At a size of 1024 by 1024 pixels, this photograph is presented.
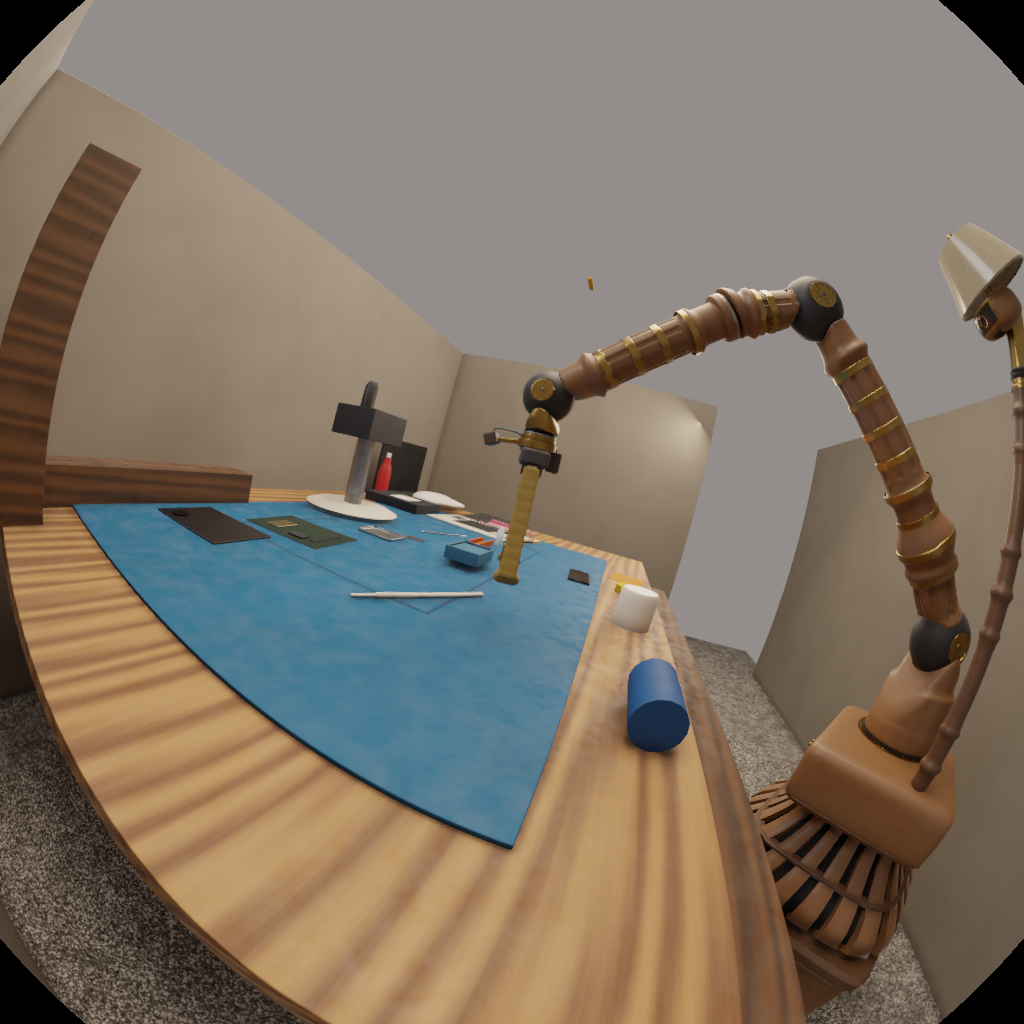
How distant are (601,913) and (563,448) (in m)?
2.712

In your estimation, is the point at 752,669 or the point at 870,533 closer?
the point at 870,533

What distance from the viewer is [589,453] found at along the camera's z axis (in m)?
2.729

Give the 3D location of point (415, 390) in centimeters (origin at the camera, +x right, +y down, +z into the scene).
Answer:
(-63.5, -80.0, 251.2)

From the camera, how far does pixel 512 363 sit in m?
2.864

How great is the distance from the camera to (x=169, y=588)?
0.443 metres

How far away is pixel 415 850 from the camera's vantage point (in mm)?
224

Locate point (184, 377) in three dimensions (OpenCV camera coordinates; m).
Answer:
(-1.138, -0.467, 1.014)

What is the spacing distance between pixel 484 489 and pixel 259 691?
262.7cm

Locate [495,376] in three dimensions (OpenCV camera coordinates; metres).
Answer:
(-0.124, -1.018, 2.901)

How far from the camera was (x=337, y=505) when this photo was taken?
1.306m

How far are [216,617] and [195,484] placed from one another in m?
0.694

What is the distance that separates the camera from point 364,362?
76.75 inches

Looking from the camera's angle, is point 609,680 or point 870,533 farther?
point 870,533

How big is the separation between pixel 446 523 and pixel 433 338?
144.6cm

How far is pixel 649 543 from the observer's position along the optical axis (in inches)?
103.50

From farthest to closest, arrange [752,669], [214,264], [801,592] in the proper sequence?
1. [752,669]
2. [801,592]
3. [214,264]

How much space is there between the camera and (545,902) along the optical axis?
0.194 meters

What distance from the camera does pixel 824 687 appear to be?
1.599 meters

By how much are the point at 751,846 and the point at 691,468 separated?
2.492 m

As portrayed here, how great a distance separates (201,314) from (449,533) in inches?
50.25

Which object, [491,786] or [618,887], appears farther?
[491,786]

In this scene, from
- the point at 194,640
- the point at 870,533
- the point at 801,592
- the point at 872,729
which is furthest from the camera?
the point at 801,592
